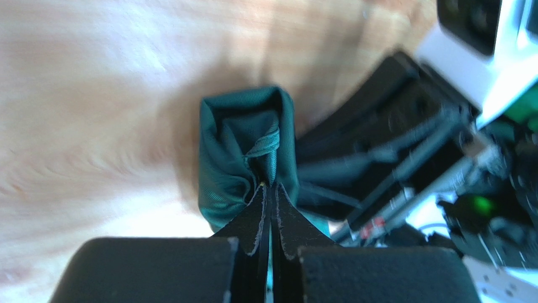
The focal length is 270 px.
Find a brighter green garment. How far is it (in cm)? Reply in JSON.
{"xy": [247, 131], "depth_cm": 13.8}
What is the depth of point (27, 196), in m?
0.108
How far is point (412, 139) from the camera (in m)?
0.133
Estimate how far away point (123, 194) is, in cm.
13.5
